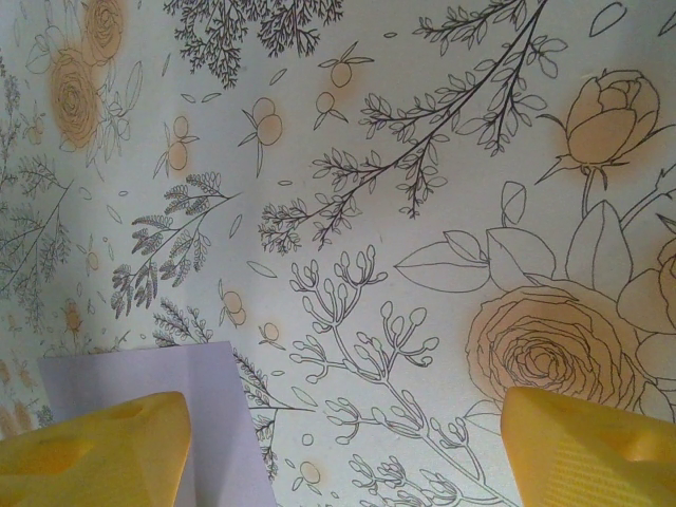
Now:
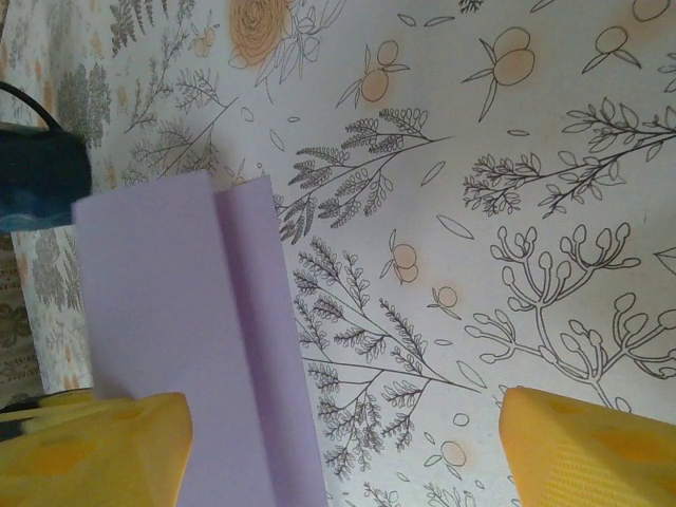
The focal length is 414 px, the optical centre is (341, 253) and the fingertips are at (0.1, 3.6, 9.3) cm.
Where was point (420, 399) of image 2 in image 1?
[275, 429]
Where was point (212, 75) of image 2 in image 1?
[49, 160]
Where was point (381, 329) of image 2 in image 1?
[231, 371]
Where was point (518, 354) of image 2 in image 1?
[331, 370]
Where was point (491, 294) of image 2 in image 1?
[300, 322]
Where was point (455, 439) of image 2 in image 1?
[308, 459]
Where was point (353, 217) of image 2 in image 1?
[187, 274]
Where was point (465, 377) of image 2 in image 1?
[300, 400]
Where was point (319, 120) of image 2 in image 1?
[143, 192]
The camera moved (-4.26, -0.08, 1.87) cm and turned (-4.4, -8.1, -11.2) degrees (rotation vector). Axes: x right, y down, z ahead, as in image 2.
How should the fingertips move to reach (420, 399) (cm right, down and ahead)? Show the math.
Match in image 1: (275, 429)
Lens distortion: small
Corrected for the turn = (275, 429) rotated by (4.4, 8.1, 11.2) degrees = (306, 380)
Shift in x = 306 − 420 = -114 px
Pixels from centre = 306 − 341 = -35 px
Depth = (focal length × move right − pixels from centre × move ahead) ÷ shift = (414 × (-4.26) − (-35) × 1.87) ÷ (-114) = (-1763.64 − (-65.45)) ÷ (-114) = -1698.19 ÷ (-114) = 14.9 cm
Right of the camera = (x − centre x) × depth ÷ focal length = (420 − 341) × 14.9 ÷ 414 = 2.8 cm
Down from the camera = (y − centre y) × depth ÷ focal length = (399 − 253) × 14.9 ÷ 414 = 5.3 cm
Offset = (right, down, depth) − fingertips = (2.8, 5.3, 14.9) − (0.1, 3.6, 9.3) = (2.7, 1.7, 5.6) cm
Would the fingertips close on that exact spot? no
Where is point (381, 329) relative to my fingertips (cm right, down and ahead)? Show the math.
Match in image 1: (231, 371)
Lens distortion: small
Corrected for the turn = (231, 371) rotated by (4.4, 8.1, 11.2) degrees = (276, 318)
Shift in x = 276 − 381 = -105 px
Pixels from centre = 276 − 341 = -65 px
Depth = (focal length × move right − pixels from centre × move ahead) ÷ shift = (414 × (-4.26) − (-65) × 1.87) ÷ (-105) = (-1763.64 − (-121.55)) ÷ (-105) = -1642.09 ÷ (-105) = 15.6 cm
Right of the camera = (x − centre x) × depth ÷ focal length = (381 − 341) × 15.6 ÷ 414 = 1.5 cm
Down from the camera = (y − centre y) × depth ÷ focal length = (329 − 253) × 15.6 ÷ 414 = 2.9 cm
Offset = (right, down, depth) − fingertips = (1.5, 2.9, 15.6) − (0.1, 3.6, 9.3) = (1.4, -0.7, 6.3) cm
Would the fingertips close on that exact spot? no
